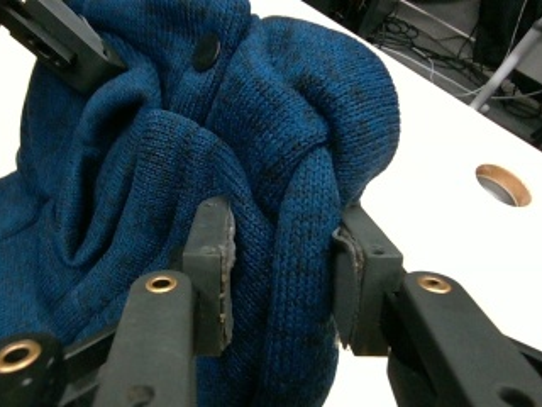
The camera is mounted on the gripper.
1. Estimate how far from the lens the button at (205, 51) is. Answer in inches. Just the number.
4.7
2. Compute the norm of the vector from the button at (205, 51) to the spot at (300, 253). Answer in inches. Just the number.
3.0
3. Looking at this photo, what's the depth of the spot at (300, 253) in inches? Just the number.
3.2
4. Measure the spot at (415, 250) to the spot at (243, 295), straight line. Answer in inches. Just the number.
8.2
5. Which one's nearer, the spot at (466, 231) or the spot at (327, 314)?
spot at (327, 314)
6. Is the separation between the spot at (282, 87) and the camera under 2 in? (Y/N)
N
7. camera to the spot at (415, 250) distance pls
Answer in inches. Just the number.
10.5
